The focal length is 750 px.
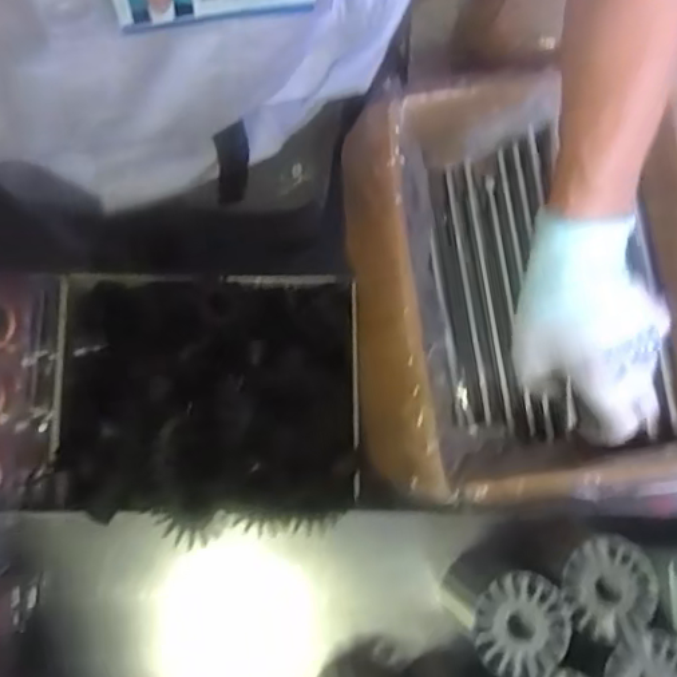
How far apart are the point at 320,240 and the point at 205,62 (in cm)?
77.1

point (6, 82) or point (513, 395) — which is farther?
point (513, 395)

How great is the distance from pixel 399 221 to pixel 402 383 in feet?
0.363

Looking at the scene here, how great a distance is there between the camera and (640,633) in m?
0.432

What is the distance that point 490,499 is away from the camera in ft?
1.606

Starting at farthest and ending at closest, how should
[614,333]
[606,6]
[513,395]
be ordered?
1. [513,395]
2. [614,333]
3. [606,6]

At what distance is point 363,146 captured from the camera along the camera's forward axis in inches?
21.64

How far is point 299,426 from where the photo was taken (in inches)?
19.68

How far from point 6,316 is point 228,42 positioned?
23.4 cm

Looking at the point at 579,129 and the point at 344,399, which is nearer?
the point at 579,129

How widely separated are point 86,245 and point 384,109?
1.729ft

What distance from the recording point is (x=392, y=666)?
1.618 feet

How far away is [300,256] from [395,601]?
721mm

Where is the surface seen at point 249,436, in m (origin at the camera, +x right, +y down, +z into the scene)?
(-0.058, 0.063, 0.483)

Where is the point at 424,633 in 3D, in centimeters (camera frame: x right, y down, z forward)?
(5.4, 18.8, 49.3)

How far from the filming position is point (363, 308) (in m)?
0.545

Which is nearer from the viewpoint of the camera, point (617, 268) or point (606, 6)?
point (606, 6)

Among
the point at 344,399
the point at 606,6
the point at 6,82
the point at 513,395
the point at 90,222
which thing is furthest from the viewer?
the point at 90,222

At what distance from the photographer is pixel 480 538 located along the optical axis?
0.509 metres

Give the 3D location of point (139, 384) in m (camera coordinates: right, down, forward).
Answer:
(-0.133, 0.031, 0.494)

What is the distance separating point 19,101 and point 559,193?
31.3 centimetres

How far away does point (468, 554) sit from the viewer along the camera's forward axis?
50.4cm

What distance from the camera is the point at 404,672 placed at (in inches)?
19.39
